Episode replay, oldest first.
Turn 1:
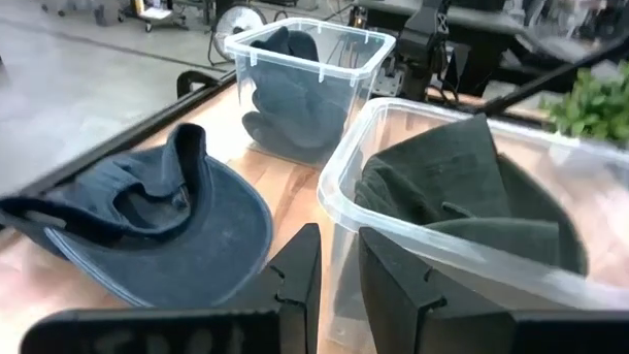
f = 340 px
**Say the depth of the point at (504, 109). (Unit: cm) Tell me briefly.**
It's roughly 67.4 cm from the lens.

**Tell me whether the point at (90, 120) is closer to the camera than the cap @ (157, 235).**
no

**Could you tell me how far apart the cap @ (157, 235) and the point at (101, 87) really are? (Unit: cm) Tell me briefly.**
The distance is about 258.8 cm.

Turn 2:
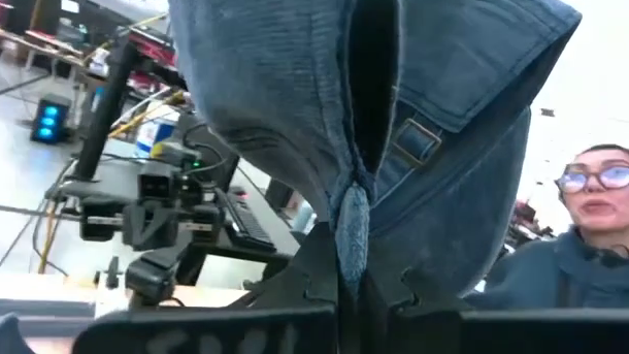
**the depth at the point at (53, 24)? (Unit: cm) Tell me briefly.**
Close to 337.8 cm.

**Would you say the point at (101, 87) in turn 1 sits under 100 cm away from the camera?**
no

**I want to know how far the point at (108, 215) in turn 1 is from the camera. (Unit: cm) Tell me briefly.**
It's about 32.9 cm away.

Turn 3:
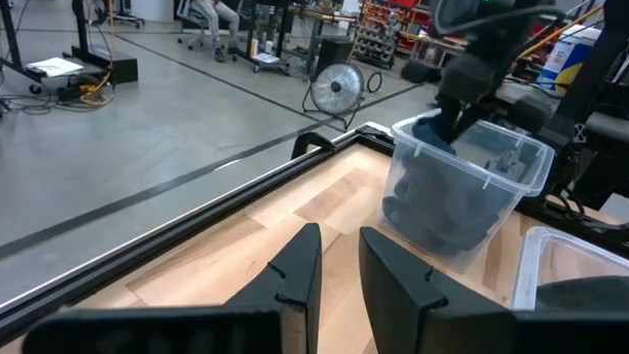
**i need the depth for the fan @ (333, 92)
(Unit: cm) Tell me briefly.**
It's about 321.8 cm away.

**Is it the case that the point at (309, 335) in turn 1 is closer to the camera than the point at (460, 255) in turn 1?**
yes

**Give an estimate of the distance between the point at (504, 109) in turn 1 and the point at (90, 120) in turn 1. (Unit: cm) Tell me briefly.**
Straight line: 222.1 cm.

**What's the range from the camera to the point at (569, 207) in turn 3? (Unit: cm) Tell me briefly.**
Looks like 63.1 cm.

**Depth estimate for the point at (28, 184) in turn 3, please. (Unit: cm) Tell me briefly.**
159.6 cm or so.

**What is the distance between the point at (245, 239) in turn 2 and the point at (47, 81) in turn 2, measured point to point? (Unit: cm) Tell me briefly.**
Roughly 386.8 cm.

